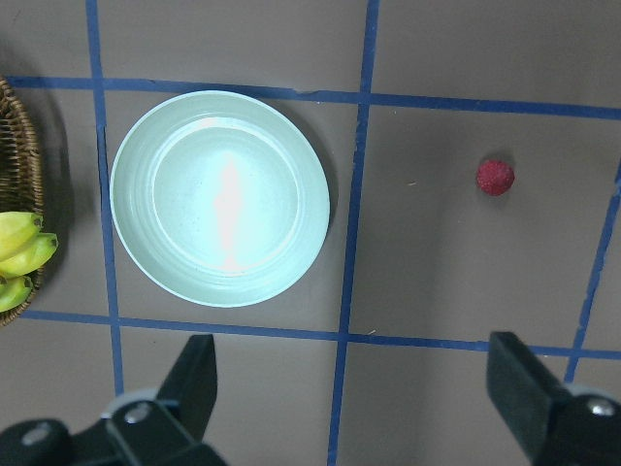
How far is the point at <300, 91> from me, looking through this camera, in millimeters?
395 mm
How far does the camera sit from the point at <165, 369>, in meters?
0.481 m
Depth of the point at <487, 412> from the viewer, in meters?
0.485 m
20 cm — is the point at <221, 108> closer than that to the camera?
no
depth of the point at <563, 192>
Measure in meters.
0.414 m
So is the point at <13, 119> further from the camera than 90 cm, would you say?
no
